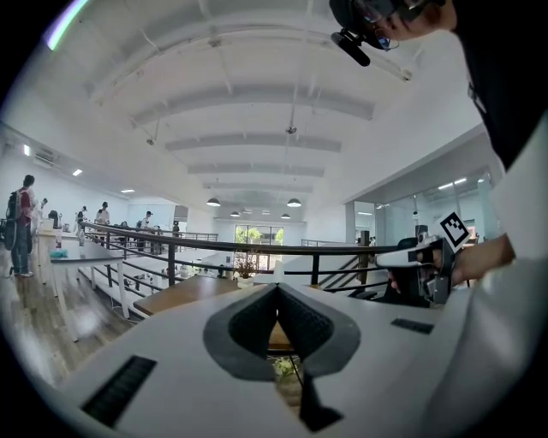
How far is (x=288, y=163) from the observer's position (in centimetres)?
447.3

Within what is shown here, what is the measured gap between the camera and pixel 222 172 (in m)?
4.714

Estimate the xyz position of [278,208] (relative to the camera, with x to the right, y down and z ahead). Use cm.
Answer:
(23.0, -50.6, 575.9)

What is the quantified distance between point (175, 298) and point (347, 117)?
155.85 inches

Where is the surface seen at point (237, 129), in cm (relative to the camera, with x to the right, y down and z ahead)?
(-97.0, -243.8, 301.5)

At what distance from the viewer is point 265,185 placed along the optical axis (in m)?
5.565

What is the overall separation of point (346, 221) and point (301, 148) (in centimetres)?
259.0

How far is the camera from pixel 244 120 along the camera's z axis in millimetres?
2700

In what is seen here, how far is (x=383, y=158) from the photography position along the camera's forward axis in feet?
6.209

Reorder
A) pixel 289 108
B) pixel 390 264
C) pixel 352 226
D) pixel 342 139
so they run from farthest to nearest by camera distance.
pixel 352 226 > pixel 342 139 > pixel 289 108 > pixel 390 264

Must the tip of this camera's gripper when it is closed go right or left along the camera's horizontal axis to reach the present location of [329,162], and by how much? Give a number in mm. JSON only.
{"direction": "right", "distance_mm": 1984}

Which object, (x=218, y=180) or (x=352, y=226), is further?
(x=218, y=180)

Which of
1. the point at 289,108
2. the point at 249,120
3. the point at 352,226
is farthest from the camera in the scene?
the point at 352,226

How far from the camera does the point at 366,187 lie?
98.58 inches

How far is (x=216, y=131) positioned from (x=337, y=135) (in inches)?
132.15

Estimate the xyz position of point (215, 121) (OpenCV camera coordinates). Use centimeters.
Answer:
(-147.9, -249.2, 266.3)

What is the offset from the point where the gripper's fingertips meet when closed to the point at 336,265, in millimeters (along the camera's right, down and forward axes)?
(1307, 906, 2334)

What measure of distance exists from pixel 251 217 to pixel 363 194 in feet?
14.532

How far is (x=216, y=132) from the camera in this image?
3047mm

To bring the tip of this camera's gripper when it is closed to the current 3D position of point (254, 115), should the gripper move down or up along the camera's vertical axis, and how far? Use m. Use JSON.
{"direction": "up", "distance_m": 2.523}

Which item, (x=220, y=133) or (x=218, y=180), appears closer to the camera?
(x=220, y=133)

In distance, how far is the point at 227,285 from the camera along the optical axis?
83.0cm

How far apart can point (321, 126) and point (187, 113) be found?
3.289m

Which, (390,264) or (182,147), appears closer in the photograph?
(390,264)

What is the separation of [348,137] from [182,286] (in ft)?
14.476

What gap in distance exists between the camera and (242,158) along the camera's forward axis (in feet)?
14.095

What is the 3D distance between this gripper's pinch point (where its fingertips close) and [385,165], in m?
2.918
